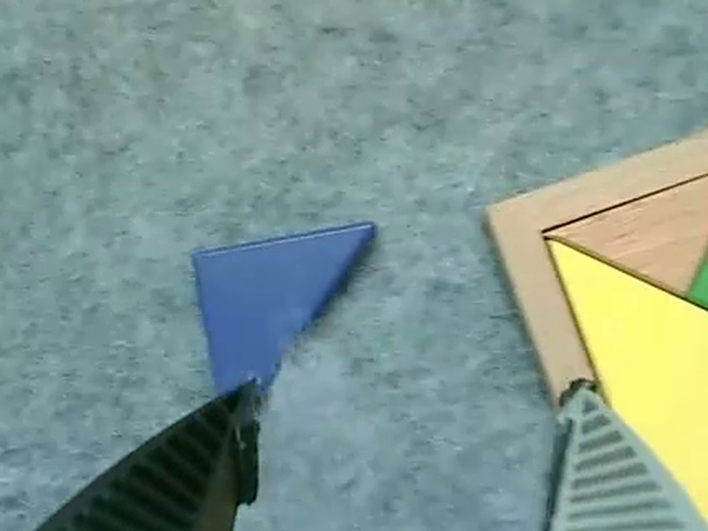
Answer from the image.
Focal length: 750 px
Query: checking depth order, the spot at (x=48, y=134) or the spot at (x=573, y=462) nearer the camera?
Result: the spot at (x=573, y=462)
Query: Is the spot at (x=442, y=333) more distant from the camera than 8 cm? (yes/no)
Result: Yes.
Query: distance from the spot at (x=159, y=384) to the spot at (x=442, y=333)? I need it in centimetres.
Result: Straight line: 7.6 cm.
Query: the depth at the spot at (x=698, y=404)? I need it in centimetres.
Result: The depth is 17.8 cm.
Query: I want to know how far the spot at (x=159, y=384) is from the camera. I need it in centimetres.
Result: The depth is 19.6 cm.
